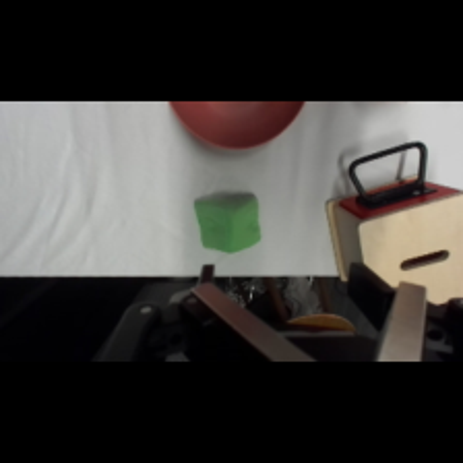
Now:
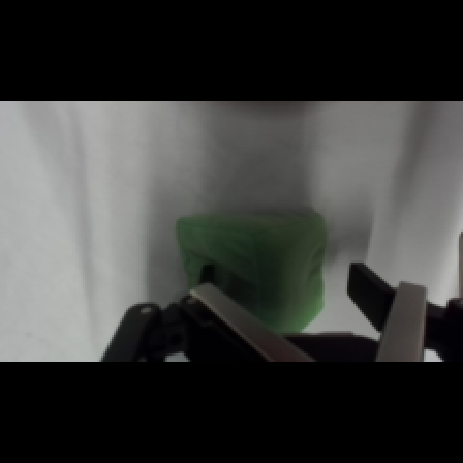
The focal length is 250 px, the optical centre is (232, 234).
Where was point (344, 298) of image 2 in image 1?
[269, 231]
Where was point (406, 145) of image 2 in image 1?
[288, 161]
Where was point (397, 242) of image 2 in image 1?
[291, 204]
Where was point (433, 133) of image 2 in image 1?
[299, 155]
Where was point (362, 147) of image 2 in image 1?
[268, 163]
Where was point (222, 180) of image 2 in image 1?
[209, 180]
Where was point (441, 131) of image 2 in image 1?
[303, 154]
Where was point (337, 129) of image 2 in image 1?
[256, 156]
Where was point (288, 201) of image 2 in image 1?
[238, 188]
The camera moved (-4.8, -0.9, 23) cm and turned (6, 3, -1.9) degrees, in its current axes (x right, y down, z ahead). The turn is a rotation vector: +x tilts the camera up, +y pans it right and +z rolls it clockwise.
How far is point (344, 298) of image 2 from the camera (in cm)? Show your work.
In image 1: (269, 231)
Lens distortion: small
Without the rotation = (269, 231) rotated by (-6, -3, 1.9) degrees = (255, 258)
Parallax in x = 255 - 344 = -89 px
Pixels from centre = 255 - 232 = 23 px
Depth = (focal length * move right - pixels from centre * move ahead) / parallax = (250 * (-4.8) - 23 * 23) / (-89) = (-1200 - 529) / (-89) = -1729 / (-89) = 19.4 cm
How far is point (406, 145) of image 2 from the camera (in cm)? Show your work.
In image 1: (288, 161)
Lens distortion: small
Without the rotation = (288, 161) rotated by (-6, -3, 1.9) degrees = (275, 191)
Parallax in x = 275 - 406 = -131 px
Pixels from centre = 275 - 232 = 43 px
Depth = (focal length * move right - pixels from centre * move ahead) / parallax = (250 * (-4.8) - 43 * 23) / (-131) = (-1200 - 989) / (-131) = -2189 / (-131) = 16.7 cm
